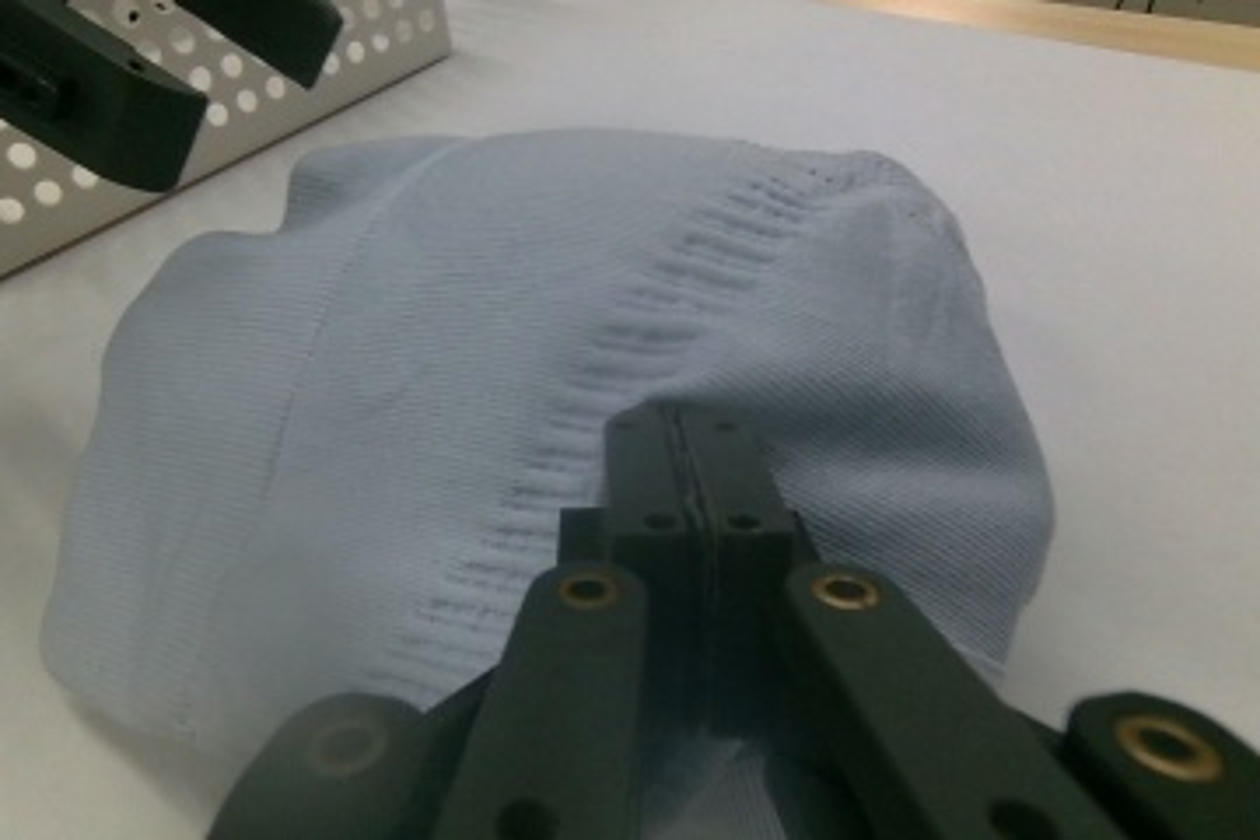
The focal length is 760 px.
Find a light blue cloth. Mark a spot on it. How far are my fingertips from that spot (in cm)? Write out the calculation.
Where the fingertips would meet: at (661, 463), depth ≈ 11.2 cm
Light blue cloth: at (376, 362), depth ≈ 13.3 cm
Ahead = object depth - fingertip depth = 13.3 - 11.2 = 2.1 cm
Right of the fingertips ≈ -4.8 cm
Down from the fingertips ≈ -1.6 cm
Distance = √(ahead² + right² + down²) = √(2.1² + (-4.8)² + (-1.6)²) = 5.5 cm
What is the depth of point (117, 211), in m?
0.318
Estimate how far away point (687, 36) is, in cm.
38.3
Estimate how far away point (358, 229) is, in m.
0.157
